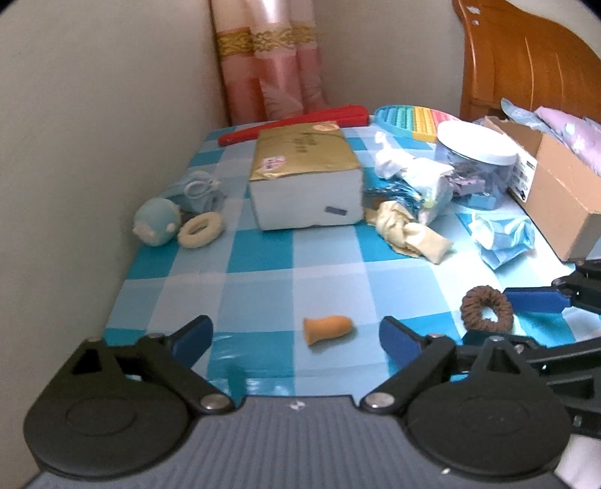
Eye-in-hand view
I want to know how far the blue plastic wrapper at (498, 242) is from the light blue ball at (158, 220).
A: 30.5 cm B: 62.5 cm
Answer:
A
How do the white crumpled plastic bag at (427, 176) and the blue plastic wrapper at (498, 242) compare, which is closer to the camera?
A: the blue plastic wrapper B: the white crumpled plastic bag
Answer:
A
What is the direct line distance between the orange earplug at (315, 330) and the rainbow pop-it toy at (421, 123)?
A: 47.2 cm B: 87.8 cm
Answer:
A
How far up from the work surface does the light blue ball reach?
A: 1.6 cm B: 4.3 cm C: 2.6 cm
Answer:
B
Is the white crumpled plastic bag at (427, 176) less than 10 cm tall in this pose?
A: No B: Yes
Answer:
B
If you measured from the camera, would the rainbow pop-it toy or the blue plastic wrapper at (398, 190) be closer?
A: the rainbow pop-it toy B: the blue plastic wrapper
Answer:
B
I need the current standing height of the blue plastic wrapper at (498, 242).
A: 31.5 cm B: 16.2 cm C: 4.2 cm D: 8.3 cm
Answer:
C
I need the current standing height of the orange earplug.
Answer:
1.7 cm
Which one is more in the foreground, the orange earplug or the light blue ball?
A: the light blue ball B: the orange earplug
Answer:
B
